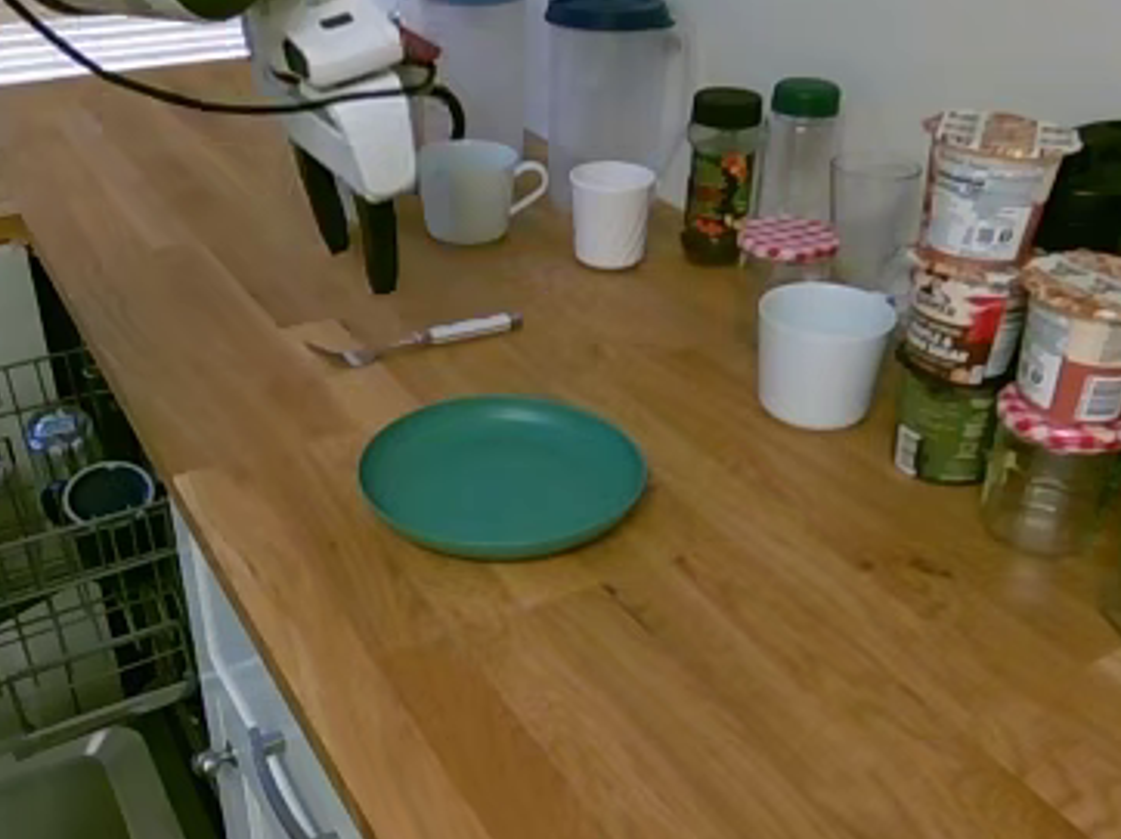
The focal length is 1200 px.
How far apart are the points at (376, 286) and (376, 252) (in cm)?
3.0
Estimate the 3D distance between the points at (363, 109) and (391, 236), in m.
0.12
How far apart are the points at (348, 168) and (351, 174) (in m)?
0.005
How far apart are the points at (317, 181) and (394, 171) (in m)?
0.15
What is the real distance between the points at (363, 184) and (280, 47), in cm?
9.8
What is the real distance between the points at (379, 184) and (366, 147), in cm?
2.6
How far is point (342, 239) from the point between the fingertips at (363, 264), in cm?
4.0
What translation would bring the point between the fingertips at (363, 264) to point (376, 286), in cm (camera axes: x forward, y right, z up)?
-4.1, 1.4, -2.4
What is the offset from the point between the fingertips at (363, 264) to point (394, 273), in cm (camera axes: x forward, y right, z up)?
-4.0, 2.7, -1.4
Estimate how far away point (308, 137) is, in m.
0.85
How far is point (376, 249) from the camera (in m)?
0.86
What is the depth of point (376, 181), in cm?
77.7
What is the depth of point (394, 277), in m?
0.88
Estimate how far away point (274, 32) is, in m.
0.76
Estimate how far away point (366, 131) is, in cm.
76.0
